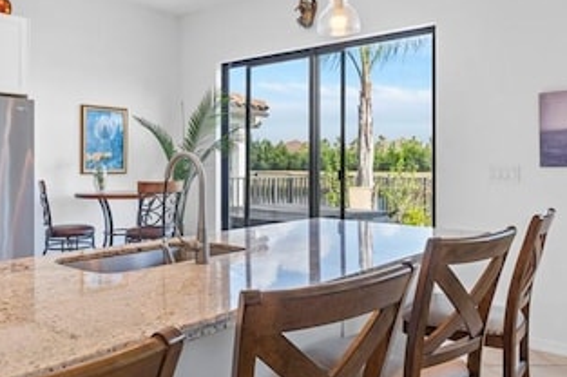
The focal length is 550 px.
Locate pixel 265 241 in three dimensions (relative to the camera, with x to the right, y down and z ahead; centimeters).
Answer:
(-8, 21, 221)

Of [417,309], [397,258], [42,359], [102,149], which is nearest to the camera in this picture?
[42,359]

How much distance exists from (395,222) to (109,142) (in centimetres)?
281

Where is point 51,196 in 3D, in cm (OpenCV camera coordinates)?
(-213, 7, 483)

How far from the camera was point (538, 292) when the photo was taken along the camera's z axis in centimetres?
384

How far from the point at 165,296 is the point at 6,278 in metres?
0.49

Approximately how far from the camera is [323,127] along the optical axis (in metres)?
5.10

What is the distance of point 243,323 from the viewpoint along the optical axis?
0.88 meters

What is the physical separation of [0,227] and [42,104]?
154 centimetres

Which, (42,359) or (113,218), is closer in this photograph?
(42,359)

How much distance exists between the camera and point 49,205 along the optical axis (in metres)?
4.77

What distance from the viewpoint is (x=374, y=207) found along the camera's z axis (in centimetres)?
477

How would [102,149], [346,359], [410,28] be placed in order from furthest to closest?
1. [102,149]
2. [410,28]
3. [346,359]

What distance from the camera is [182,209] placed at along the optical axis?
496 centimetres

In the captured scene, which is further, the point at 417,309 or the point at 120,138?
the point at 120,138

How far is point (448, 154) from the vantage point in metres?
4.18

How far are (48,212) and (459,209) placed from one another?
330 centimetres

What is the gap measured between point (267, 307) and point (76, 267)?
1122 mm

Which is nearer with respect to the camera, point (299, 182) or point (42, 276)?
point (42, 276)

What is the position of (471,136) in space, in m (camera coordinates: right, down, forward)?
(1.32, -0.37, 4.06)

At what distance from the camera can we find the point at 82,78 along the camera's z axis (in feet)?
16.6

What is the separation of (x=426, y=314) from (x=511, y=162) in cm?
278

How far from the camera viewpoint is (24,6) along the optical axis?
179 inches
